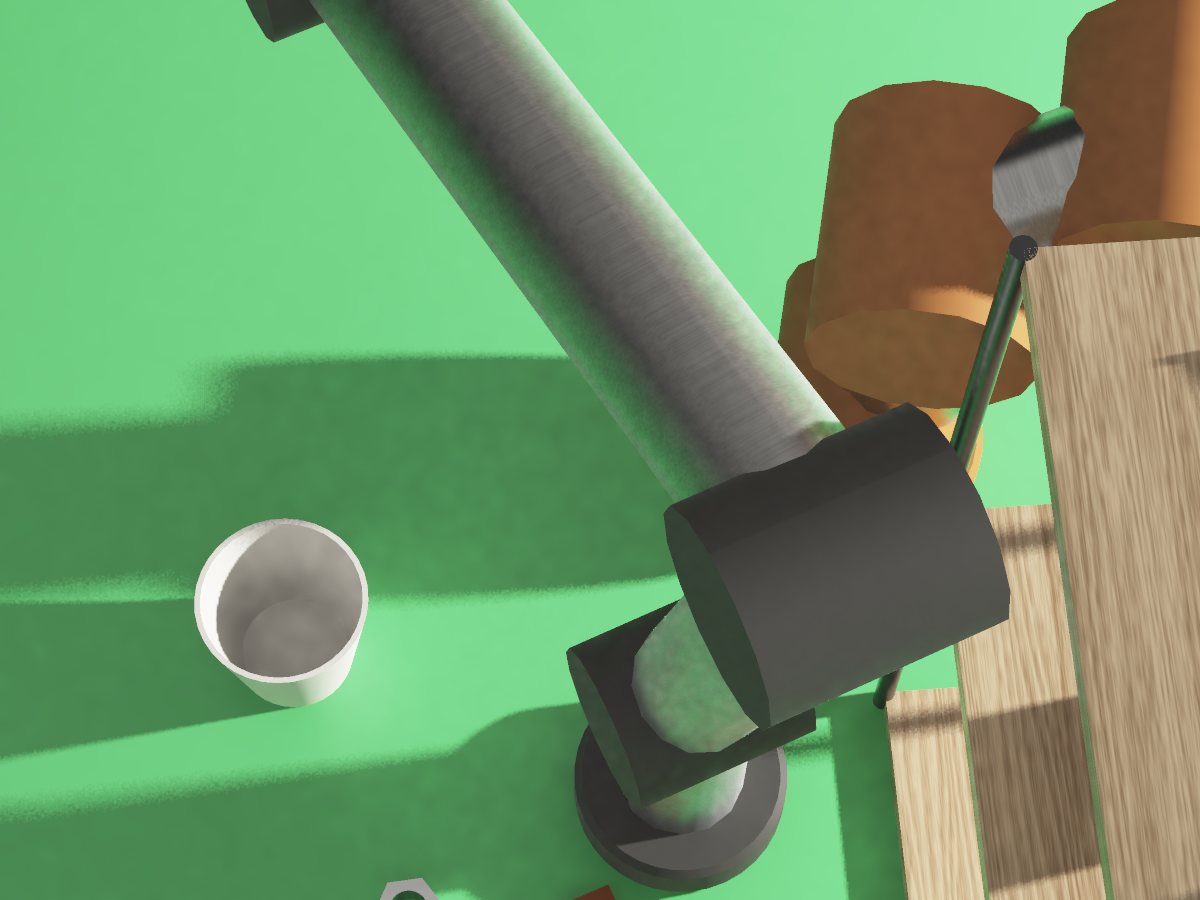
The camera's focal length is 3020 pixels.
In three-dimensional space, how far apart are the cup near (283, 609) and the point at (1015, 673)? (in metres) A rough figure will do. Use a full sentence.
Answer: From the cup near (283, 609) to the point at (1015, 673) it is 0.5 m.
Which of the two, the point at (808, 377) or the point at (784, 546), is further from the camera? Use a full sentence.
Answer: From the camera's viewpoint, the farther of the point at (808, 377) and the point at (784, 546) is the point at (808, 377).
Next: the point at (1015, 673) or the point at (333, 646), which is closer to the camera? Use a full sentence.
Answer: When the point at (1015, 673) and the point at (333, 646) are compared by distance to the camera, the closer is the point at (1015, 673).
Do you think the point at (677, 687) or the cup near (283, 609) is closer to the camera? Use a full sentence.
Answer: Of the point at (677, 687) and the cup near (283, 609), nearest the camera position is the point at (677, 687).
Please give distance of the point at (784, 546) from the point at (677, 687). (in metres) A rough figure will do. Use a full sentence.
Answer: The 3D distance between the point at (784, 546) and the point at (677, 687) comes to 0.3 m.
